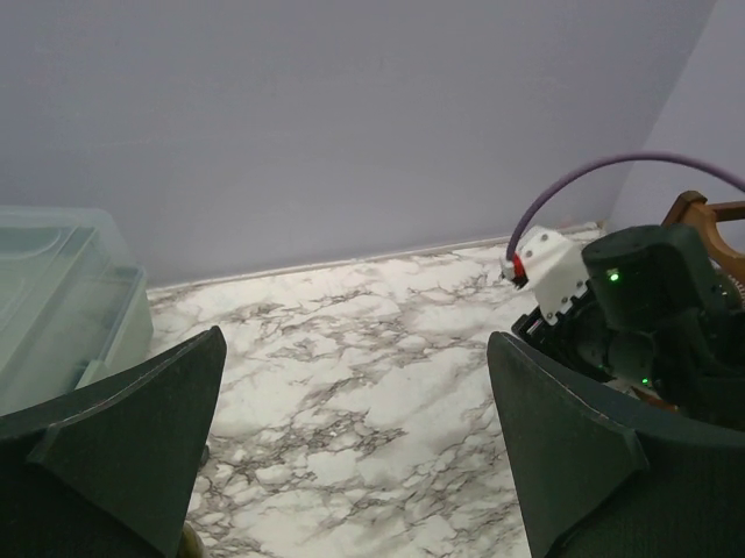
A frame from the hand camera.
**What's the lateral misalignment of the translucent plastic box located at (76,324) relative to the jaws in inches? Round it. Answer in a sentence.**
The left/right gap between the gripper fingers and the translucent plastic box located at (76,324) measures 11 in to the left.

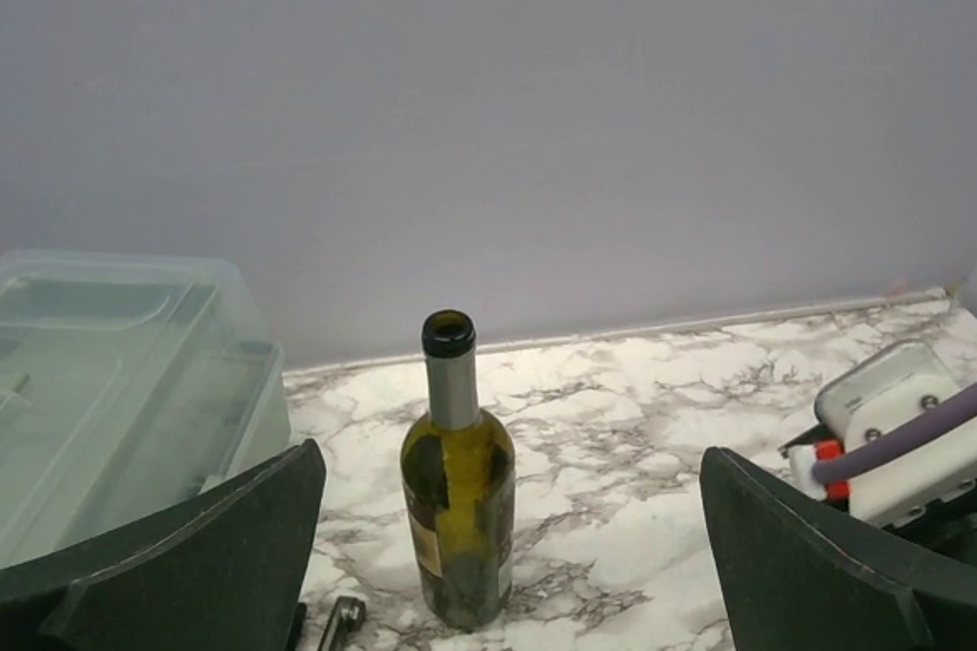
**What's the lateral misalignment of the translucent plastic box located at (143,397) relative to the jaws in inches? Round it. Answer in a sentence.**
The left/right gap between the gripper fingers and the translucent plastic box located at (143,397) measures 10 in to the left.

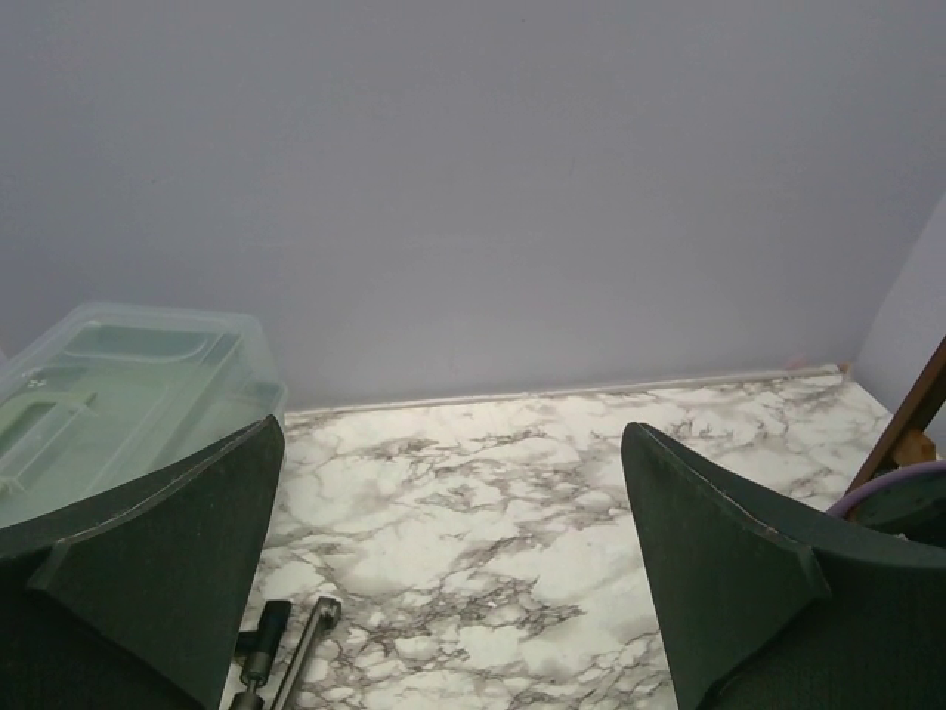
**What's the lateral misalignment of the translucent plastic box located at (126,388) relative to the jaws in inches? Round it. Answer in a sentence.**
The left/right gap between the gripper fingers and the translucent plastic box located at (126,388) measures 11 in to the left.

